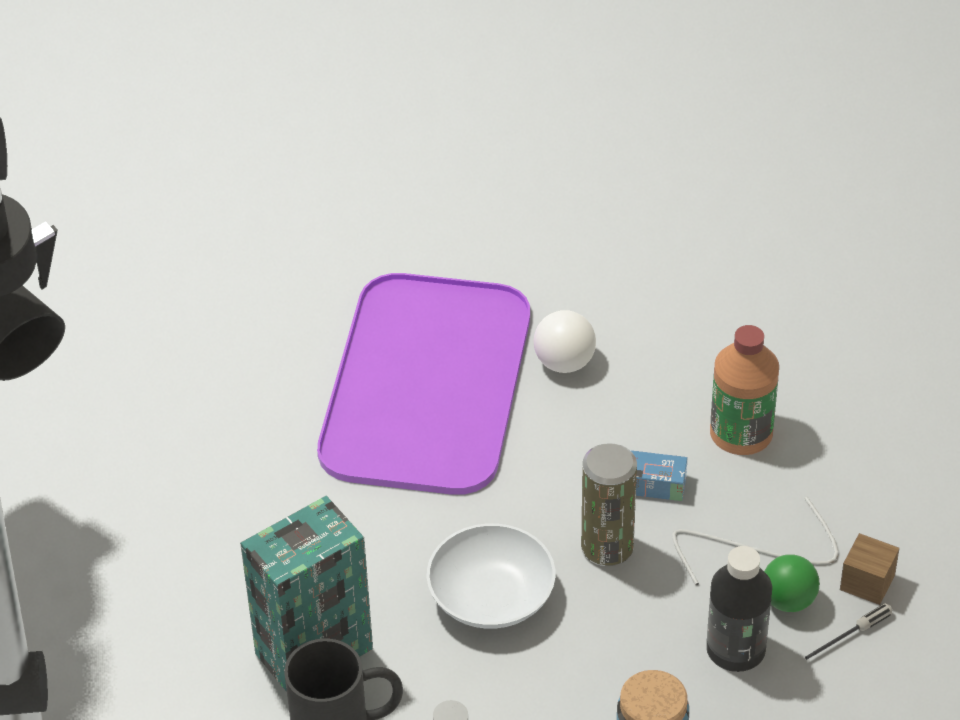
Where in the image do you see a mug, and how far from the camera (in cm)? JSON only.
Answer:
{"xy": [333, 683], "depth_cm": 243.7}

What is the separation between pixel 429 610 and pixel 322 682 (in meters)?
0.16

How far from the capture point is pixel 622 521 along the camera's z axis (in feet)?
8.31

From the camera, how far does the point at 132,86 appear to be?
3.10 m

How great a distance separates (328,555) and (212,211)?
0.69 meters

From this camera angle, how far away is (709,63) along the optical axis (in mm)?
3110

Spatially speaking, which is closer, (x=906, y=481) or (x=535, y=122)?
(x=906, y=481)

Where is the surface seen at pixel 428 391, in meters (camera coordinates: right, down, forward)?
(-0.055, 0.034, 2.746)

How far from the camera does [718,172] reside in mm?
2978

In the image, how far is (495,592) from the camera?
255.8 centimetres

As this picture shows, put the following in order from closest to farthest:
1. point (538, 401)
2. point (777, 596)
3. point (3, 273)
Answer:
point (3, 273)
point (777, 596)
point (538, 401)

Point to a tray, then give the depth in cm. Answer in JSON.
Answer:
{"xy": [425, 384], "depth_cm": 275.3}

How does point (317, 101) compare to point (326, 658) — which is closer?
point (326, 658)

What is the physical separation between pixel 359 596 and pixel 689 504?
387mm

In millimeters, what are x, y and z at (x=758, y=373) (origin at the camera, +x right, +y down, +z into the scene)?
(282, 14, 2605)

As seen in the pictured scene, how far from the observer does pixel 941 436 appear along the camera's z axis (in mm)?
2694

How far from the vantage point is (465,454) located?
2684mm

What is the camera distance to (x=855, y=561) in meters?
2.53

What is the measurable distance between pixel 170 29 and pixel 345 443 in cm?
72.7
